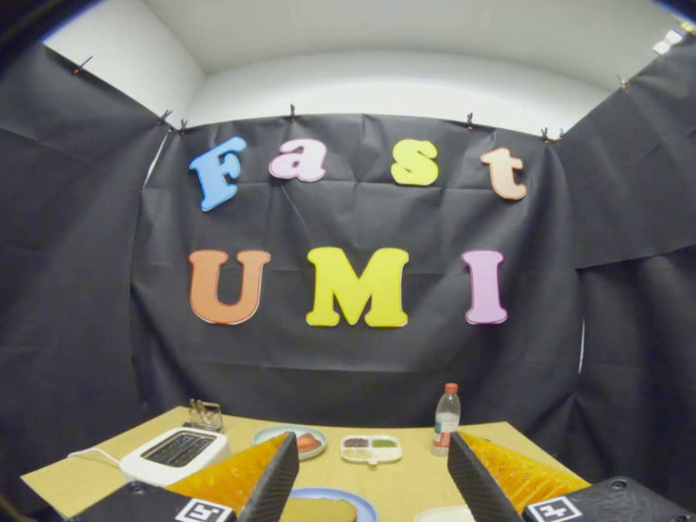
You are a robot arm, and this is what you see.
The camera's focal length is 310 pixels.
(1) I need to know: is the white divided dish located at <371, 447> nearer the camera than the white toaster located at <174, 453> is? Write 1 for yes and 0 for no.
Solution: 0
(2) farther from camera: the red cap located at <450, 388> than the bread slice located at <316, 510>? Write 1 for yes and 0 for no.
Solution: 1
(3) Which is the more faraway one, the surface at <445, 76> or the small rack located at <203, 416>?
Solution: I'd go with the surface at <445, 76>.
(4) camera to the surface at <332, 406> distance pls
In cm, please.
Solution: Its depth is about 98 cm.
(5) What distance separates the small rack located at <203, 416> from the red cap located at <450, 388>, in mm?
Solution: approx 655 mm
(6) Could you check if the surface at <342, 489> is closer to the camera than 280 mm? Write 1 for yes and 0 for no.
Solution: 0
